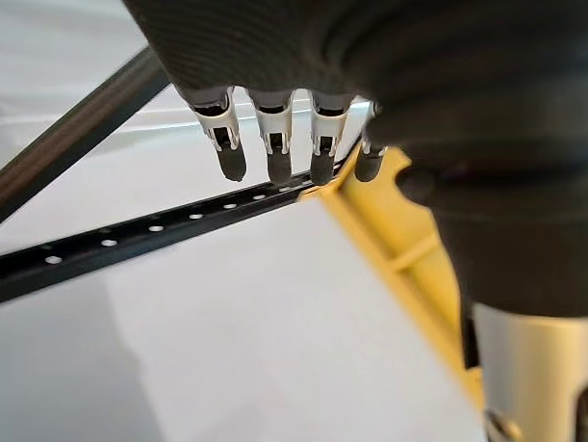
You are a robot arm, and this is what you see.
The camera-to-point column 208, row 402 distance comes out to 54.0 cm.
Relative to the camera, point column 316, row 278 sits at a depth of 78.9 cm.
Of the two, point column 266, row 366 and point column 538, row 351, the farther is point column 266, row 366.
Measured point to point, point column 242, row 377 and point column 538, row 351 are 59.8 cm apart.
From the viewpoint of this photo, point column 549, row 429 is 9.5 cm away.
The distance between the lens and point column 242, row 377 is 58.4 cm.
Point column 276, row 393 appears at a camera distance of 59.4 cm.
